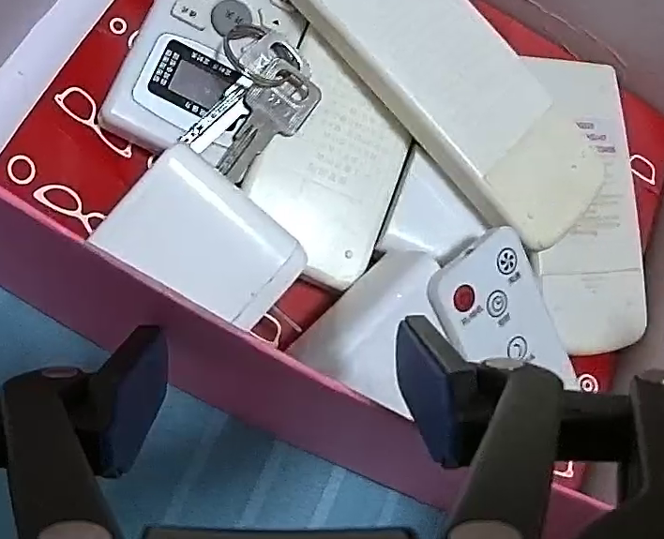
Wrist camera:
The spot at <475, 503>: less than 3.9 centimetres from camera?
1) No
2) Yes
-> 1
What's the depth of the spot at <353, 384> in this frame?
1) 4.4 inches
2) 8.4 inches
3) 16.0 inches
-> 2
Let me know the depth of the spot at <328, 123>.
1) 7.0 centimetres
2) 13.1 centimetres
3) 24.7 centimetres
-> 3
